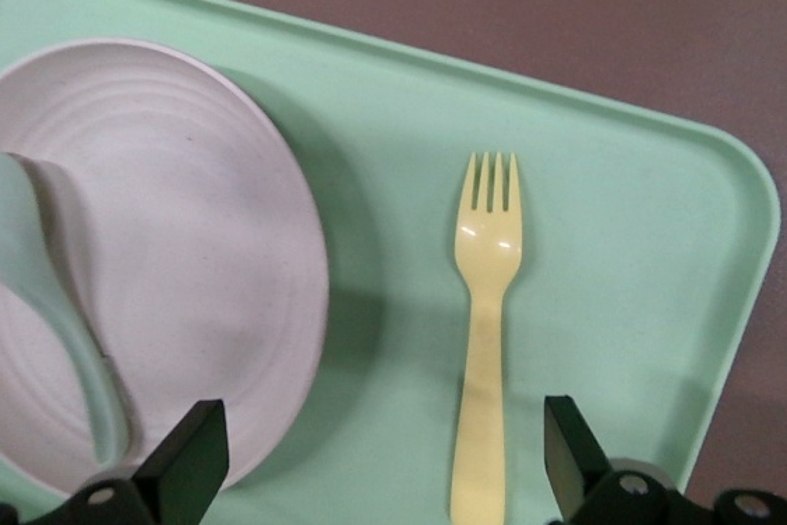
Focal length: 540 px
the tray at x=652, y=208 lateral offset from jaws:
10 centimetres right
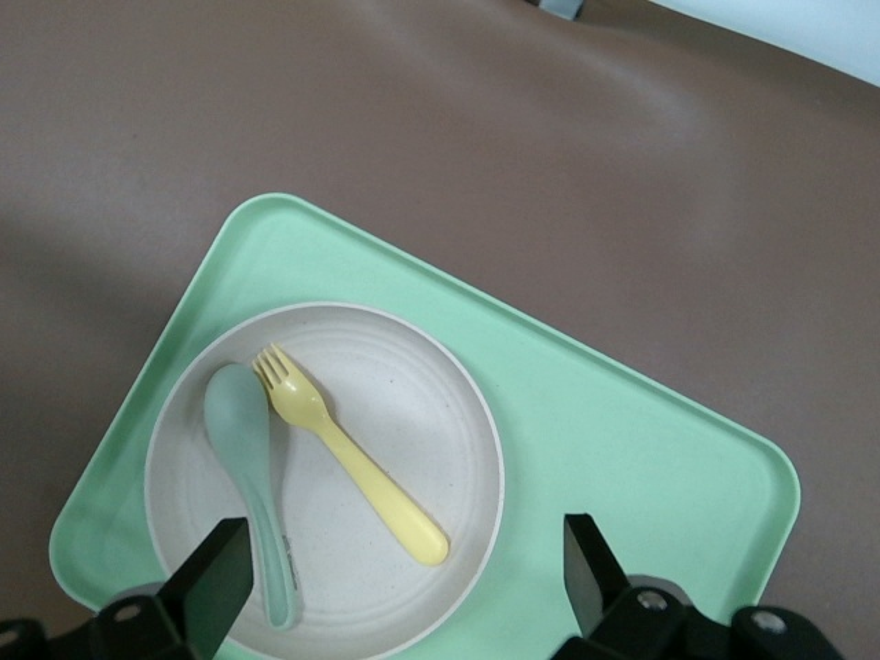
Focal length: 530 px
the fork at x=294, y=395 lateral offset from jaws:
7 centimetres left
